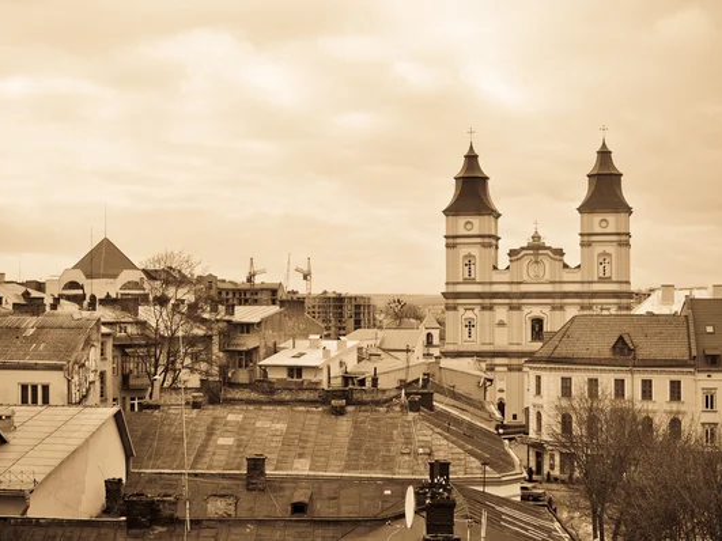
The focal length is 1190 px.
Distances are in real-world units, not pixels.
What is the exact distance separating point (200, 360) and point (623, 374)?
23.9 m

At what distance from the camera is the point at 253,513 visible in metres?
32.8

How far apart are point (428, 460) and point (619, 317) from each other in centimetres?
3559

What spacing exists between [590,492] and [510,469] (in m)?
10.7

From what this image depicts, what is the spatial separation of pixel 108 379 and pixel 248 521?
100 feet

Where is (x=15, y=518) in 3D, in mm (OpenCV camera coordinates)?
(-7233, 5197, 24971)

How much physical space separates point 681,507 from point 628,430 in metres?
16.4

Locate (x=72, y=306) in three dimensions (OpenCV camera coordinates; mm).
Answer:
(-16380, 2048, 67774)

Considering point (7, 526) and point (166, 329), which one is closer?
point (7, 526)

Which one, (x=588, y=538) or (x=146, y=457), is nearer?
(x=146, y=457)

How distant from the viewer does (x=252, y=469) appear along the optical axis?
1354 inches

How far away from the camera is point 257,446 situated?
129ft

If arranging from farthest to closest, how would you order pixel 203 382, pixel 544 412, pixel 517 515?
1. pixel 544 412
2. pixel 203 382
3. pixel 517 515

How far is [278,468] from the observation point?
37953mm

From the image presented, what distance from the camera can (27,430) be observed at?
3010 cm

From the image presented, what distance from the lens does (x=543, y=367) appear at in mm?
70694

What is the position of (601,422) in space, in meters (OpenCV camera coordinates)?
(11.57, 7.29, 57.48)

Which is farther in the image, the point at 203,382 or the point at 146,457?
the point at 203,382

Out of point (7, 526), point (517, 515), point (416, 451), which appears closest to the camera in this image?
point (7, 526)

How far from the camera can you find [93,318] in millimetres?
51179

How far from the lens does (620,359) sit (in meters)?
68.0

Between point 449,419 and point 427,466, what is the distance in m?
7.29

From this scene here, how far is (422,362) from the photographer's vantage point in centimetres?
7671
